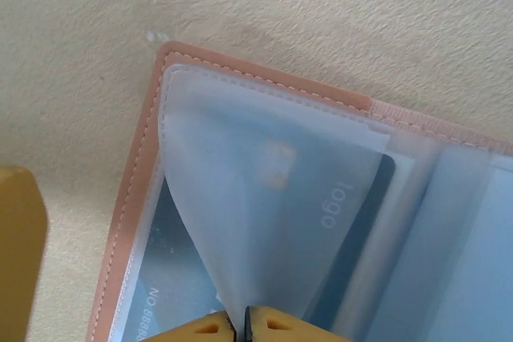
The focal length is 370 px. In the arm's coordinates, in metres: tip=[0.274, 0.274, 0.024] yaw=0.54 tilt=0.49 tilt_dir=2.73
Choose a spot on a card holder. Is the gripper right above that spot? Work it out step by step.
Card holder: at (423, 171)
Going straight down, the gripper lands at: (256, 309)
Error right in the image ≈ 0.041 m
Error up in the image ≈ 0.039 m
Image right, in the arm's axes = (cos(yaw), sin(yaw)) = (cos(0.54), sin(0.54)) = (0.858, 0.514)
Image up, in the arm's axes = (-sin(yaw), cos(yaw)) = (-0.514, 0.858)
Move = error right × image right + error up × image up = 0.041 × (0.858, 0.514) + 0.039 × (-0.514, 0.858) = (0.015, 0.055) m
Target = tip + move = (0.274, 0.274) + (0.015, 0.055) = (0.289, 0.329) m
Length of the move = √(0.015² + 0.055²) = 0.057 m
Lined up (within 0.02 m)? 0.057 ≥ 0.02, so no
